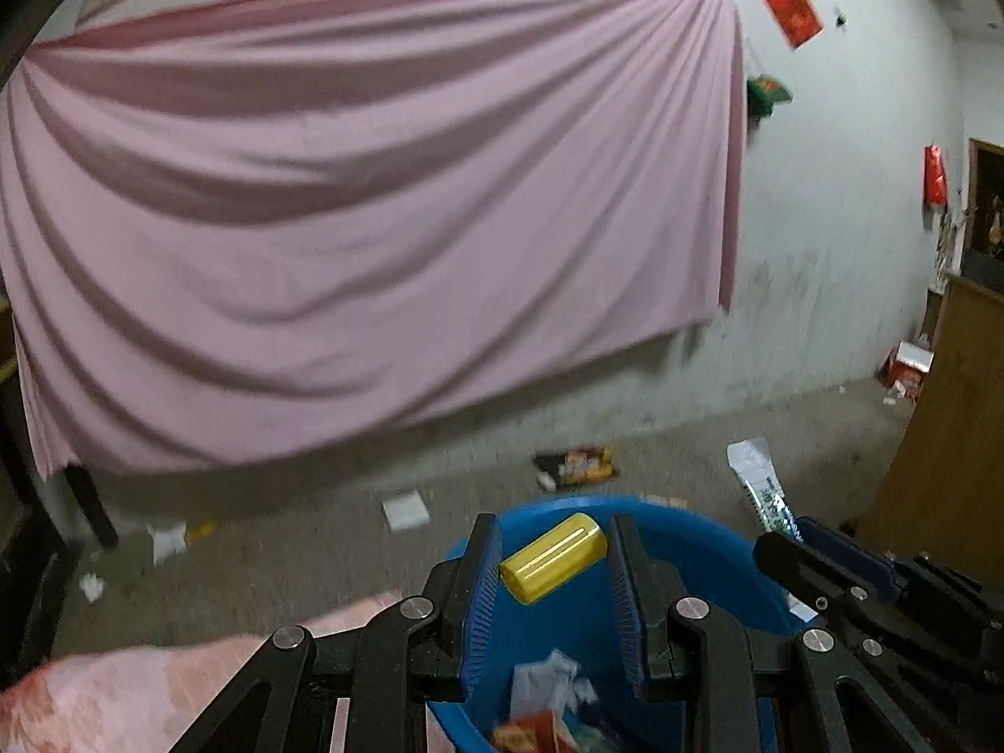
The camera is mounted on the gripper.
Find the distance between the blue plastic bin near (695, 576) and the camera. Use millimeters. 334 millimeters
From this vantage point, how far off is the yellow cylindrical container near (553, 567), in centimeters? 11.6 centimeters
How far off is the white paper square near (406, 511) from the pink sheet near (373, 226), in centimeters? 63.2 centimeters
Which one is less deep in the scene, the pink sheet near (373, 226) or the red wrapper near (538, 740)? the red wrapper
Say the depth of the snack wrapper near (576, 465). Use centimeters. 115.4 centimeters
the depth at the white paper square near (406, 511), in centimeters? 95.8 centimeters
